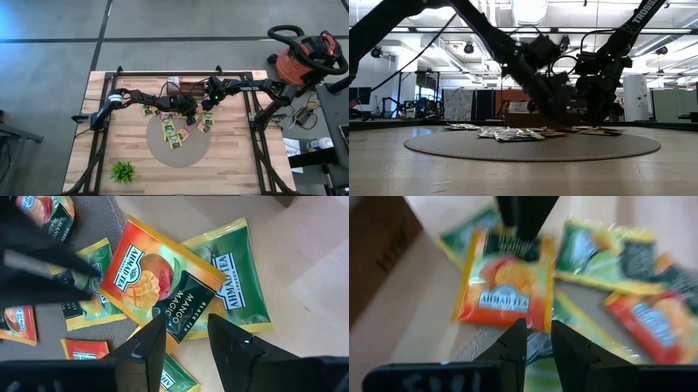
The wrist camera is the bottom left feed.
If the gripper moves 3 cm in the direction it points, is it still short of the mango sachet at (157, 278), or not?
No
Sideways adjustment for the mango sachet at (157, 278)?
2.1 cm to the left
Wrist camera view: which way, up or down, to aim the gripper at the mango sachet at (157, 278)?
Up
